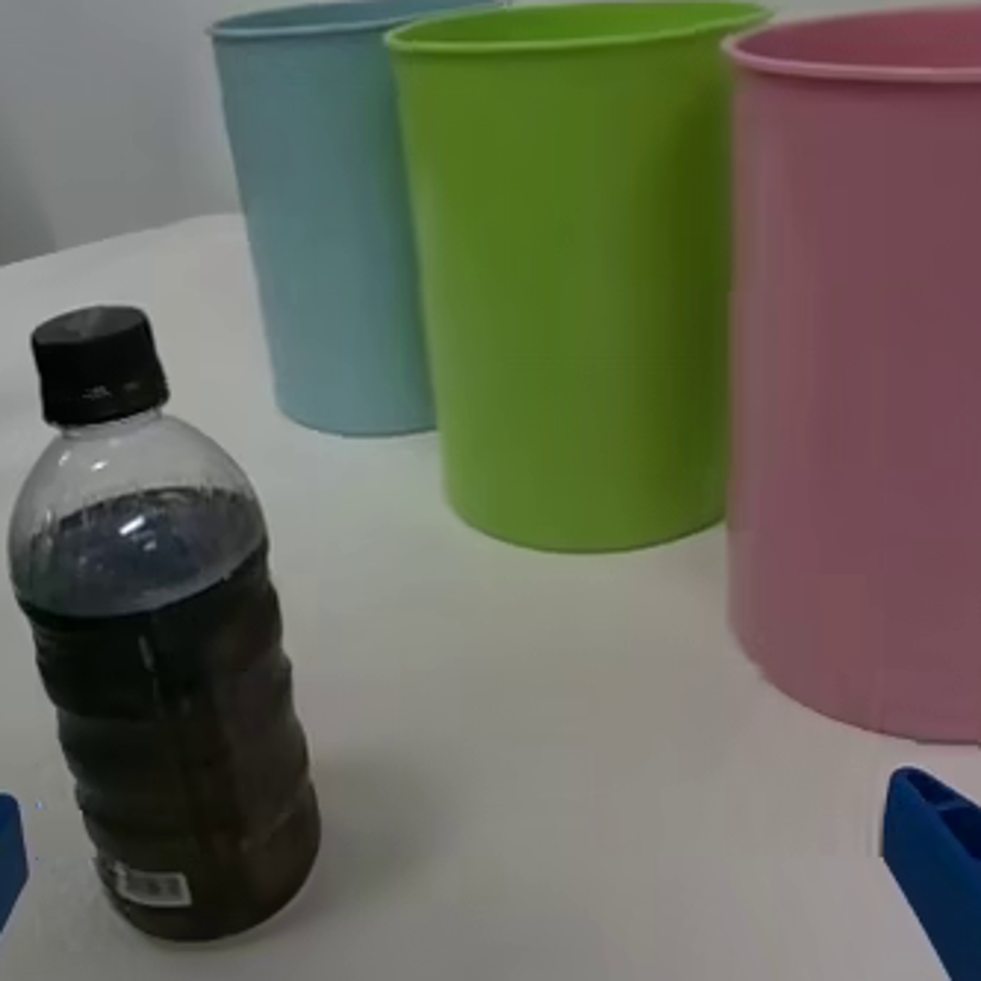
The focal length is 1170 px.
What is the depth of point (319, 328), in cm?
63.5
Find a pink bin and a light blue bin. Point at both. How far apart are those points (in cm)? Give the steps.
Pink bin: at (953, 372), depth ≈ 33.4 cm
Light blue bin: at (340, 210), depth ≈ 59.6 cm
Difference in the image plane ≈ 22.9 cm
Depth difference = 59.6 - 33.4 = 26.2 cm
Straight-line distance = √(difference in the image plane² + depth difference²) = √(22.9² + 26.2²) = 34.8 cm
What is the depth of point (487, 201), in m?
0.465
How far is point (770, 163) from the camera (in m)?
0.349
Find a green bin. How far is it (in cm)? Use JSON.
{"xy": [584, 269], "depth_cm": 46.4}
